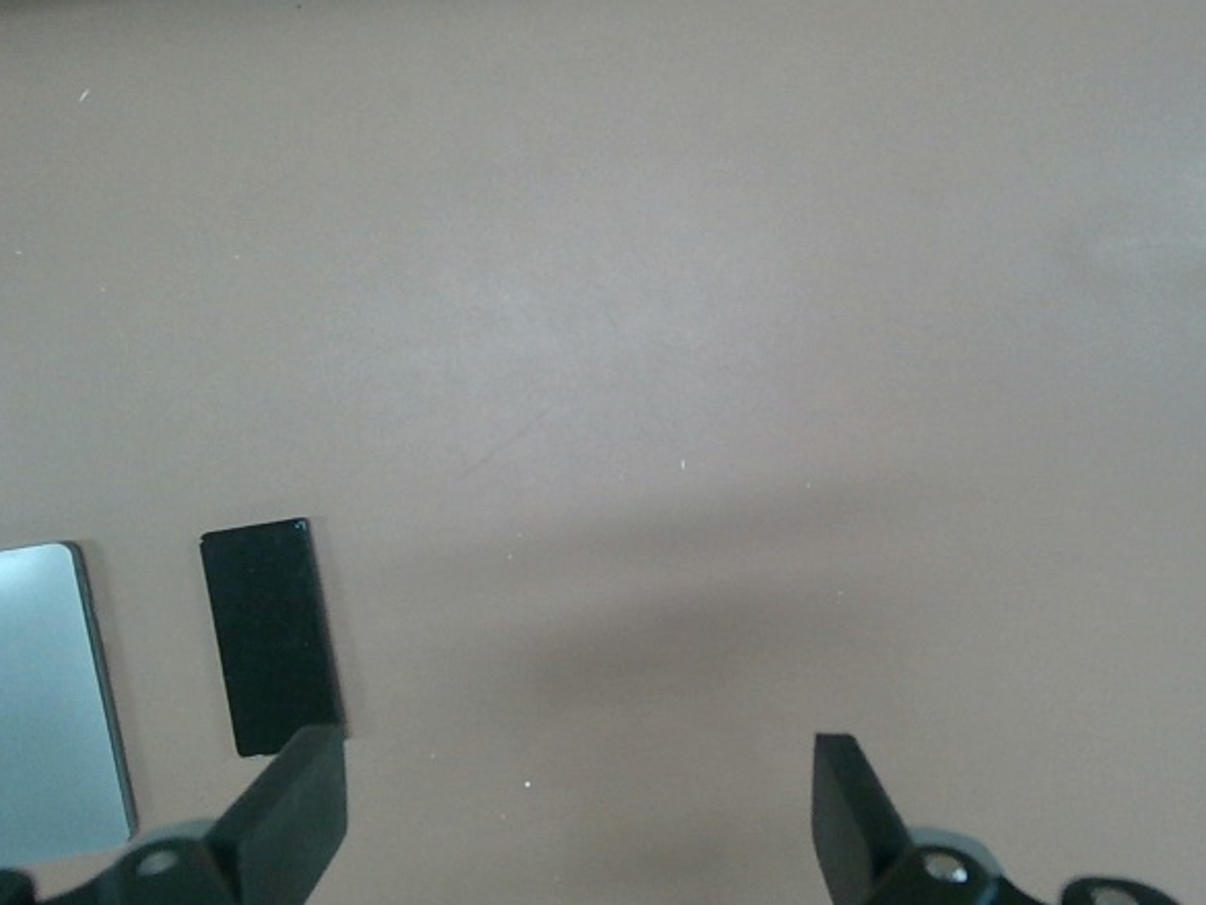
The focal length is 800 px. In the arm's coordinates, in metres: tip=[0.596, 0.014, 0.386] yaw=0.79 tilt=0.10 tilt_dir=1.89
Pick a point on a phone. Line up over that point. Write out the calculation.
Phone: pixel (260, 572)
Where the gripper would land: (595, 530)
Offset right in the picture ≈ -0.228 m
Offset up in the picture ≈ -0.024 m
Picture right, in the arm's axes = (cos(yaw), sin(yaw)) = (cos(0.79), sin(0.79)) = (0.704, 0.710)
Picture up, in the arm's axes = (-sin(yaw), cos(yaw)) = (-0.710, 0.704)
Move = offset right * picture right + offset up * picture up = -0.228 * (0.704, 0.710) + (-0.024) * (-0.710, 0.704) = (-0.143, -0.179) m
Goal = tip + move = (0.596, 0.014) + (-0.143, -0.179) = (0.453, -0.165) m
Distance to move = sqrt((-0.143)^2 + (-0.179)^2) = 0.229 m
Lined up already (within 0.02 m)? 0.229 >= 0.02, so no
